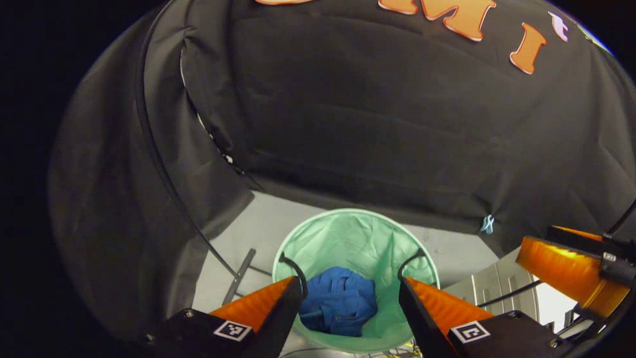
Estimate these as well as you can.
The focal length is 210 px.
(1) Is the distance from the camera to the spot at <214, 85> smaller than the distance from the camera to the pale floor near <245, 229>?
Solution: yes
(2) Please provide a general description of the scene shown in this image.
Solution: A wide-angle camera looks past a pair of black and orange gripper fingers towards a round, pale green container holding blue material. The container stands on a light grey surface with dark fabric hanging behind it. Large orange letters are visible along the top of the fabric.
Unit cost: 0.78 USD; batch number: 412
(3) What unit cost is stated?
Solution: 0.78 USD
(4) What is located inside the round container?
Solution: Crumpled blue material
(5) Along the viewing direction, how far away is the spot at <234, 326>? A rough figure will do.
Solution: approx. 3in
